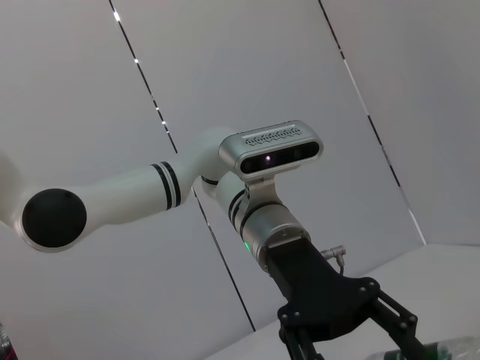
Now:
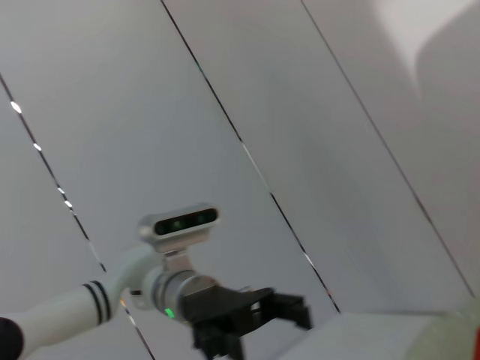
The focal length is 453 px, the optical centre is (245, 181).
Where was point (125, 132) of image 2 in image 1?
[211, 20]
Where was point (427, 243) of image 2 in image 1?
out of view
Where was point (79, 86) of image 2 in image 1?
out of view
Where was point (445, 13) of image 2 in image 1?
out of view
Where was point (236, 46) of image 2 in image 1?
out of view
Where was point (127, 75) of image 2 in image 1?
out of view
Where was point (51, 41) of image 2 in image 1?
out of view
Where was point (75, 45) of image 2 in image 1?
out of view
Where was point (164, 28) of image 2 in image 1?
out of view
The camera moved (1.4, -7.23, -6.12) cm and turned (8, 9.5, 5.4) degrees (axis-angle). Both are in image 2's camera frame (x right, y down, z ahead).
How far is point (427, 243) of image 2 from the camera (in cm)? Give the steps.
In image 1: out of view, so can't triangulate
Estimated depth ~ 72.4 cm
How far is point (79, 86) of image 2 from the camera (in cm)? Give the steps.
In image 1: out of view, so can't triangulate
Estimated depth ~ 97.3 cm
